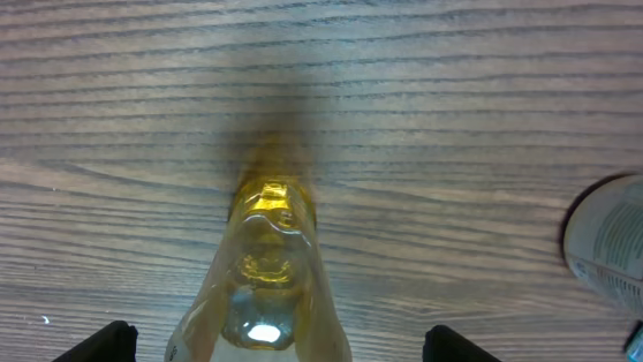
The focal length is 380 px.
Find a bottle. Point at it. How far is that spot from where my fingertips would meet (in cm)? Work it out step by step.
Where the fingertips would meet: at (288, 343), depth ≈ 9.5 cm
Bottle: at (611, 243), depth ≈ 17.1 cm
Ahead = object depth - fingertip depth = 17.1 - 9.5 = 7.6 cm
Right of the fingertips ≈ 14.9 cm
Down from the fingertips ≈ -1.7 cm
Straight-line distance = √(ahead² + right² + down²) = √(7.6² + 14.9² + (-1.7)²) = 16.8 cm
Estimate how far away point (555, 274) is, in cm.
21.3
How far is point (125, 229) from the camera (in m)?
0.202
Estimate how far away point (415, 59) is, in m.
0.179
